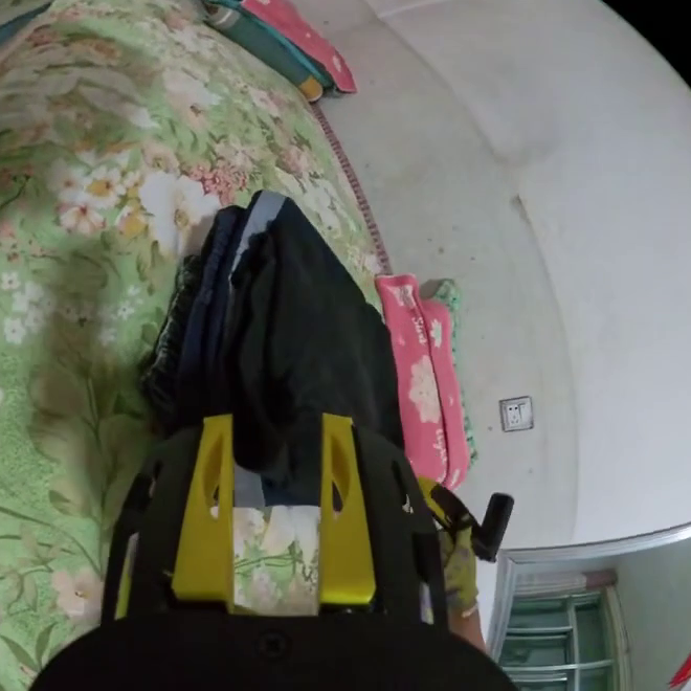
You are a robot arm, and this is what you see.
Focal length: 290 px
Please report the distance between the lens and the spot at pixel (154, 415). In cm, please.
It's about 17.1 centimeters away.
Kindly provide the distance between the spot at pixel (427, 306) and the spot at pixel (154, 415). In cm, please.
About 70.1 centimeters apart.
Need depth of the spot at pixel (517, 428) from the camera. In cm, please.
It's about 77.0 centimeters away.
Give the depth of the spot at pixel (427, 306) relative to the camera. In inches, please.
I'd say 30.1 inches.
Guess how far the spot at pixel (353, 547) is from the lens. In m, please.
It's roughly 0.063 meters from the lens.
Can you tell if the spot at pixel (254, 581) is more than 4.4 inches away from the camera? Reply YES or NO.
YES
